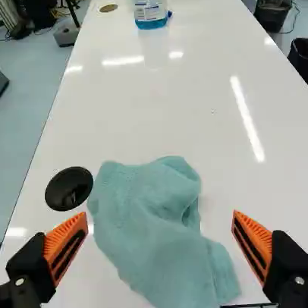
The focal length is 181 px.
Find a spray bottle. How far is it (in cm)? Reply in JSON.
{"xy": [151, 8], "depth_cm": 54.9}
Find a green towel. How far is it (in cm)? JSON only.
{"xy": [151, 233], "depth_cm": 21.8}
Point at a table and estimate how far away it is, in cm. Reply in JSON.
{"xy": [151, 109], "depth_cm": 40.3}
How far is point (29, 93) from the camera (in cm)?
186.6
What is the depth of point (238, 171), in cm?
30.4
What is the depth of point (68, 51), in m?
2.221
